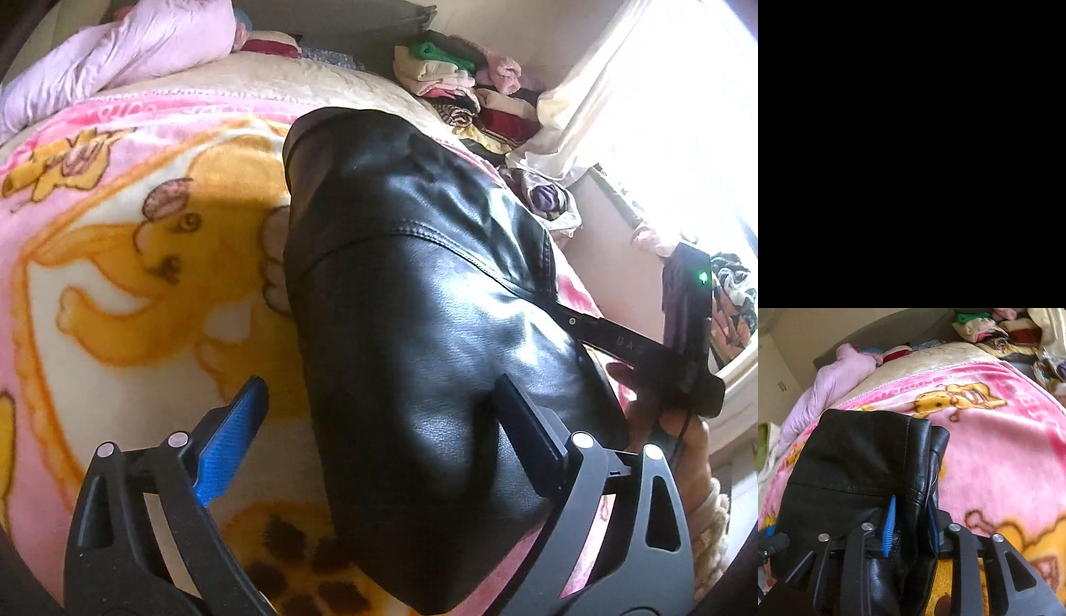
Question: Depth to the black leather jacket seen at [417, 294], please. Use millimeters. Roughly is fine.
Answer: Approximately 117mm.

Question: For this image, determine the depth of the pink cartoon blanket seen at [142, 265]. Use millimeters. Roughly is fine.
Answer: Approximately 156mm.

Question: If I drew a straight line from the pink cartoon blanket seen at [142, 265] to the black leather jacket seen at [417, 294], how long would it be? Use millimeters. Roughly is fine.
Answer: Approximately 188mm.

